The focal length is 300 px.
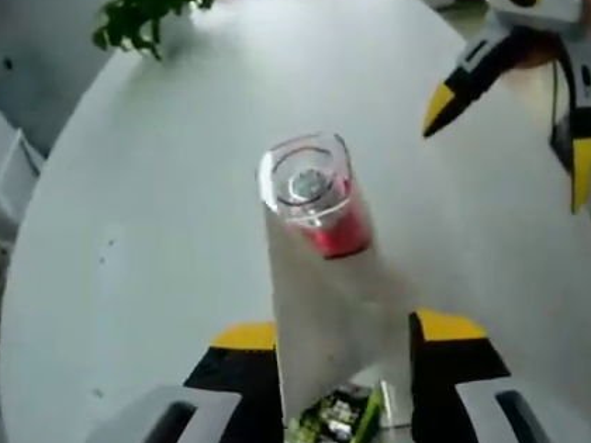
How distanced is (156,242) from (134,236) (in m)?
0.054

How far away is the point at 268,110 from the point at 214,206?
0.161 m

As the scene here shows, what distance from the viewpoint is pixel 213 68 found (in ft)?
1.794

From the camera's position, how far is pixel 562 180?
8.41 inches

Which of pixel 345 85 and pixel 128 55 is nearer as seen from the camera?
pixel 345 85

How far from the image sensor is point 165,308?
12.45 inches

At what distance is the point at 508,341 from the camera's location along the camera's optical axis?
185mm

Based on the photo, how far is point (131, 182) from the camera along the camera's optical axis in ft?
1.492

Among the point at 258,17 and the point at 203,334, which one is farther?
the point at 258,17

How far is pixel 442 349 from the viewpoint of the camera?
0.245ft

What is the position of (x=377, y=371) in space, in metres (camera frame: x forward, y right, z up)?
(0.217, 0.063, -0.125)

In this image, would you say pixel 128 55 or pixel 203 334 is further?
pixel 128 55

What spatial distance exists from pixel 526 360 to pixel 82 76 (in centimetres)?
317.0

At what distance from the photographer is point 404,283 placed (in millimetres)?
243

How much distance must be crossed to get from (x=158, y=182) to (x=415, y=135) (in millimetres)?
368

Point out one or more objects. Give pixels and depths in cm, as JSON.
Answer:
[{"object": "red-banded bottle", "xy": [311, 196], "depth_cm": 11.5}]

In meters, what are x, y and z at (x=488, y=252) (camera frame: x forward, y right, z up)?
(0.223, 0.168, -0.033)

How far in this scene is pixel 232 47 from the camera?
56.9 cm
